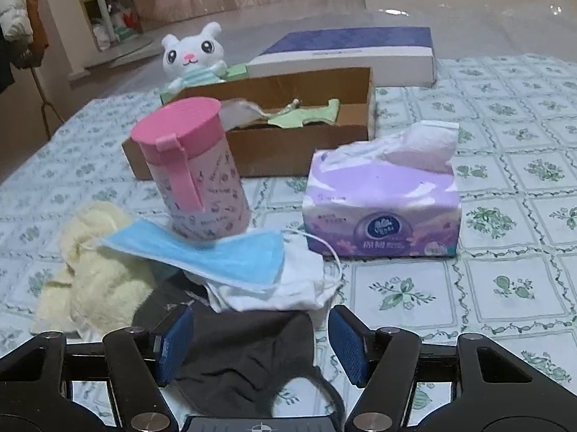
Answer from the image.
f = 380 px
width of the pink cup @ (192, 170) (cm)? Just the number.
8.2
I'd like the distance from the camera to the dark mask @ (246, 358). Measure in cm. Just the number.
24.9
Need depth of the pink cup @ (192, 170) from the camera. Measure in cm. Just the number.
34.3
